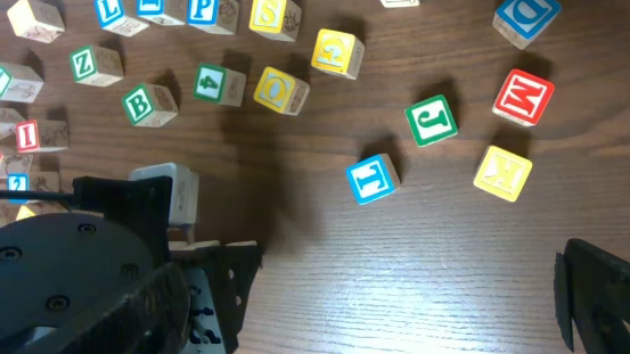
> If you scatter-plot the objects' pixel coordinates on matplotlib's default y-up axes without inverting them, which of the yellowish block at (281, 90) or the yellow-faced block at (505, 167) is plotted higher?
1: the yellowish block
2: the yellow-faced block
2: the yellow-faced block
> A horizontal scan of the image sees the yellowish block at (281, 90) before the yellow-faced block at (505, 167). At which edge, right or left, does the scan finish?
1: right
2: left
1: right
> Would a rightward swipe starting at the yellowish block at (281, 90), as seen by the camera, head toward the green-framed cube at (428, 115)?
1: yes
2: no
1: yes
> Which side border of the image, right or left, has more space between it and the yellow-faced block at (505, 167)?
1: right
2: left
2: left
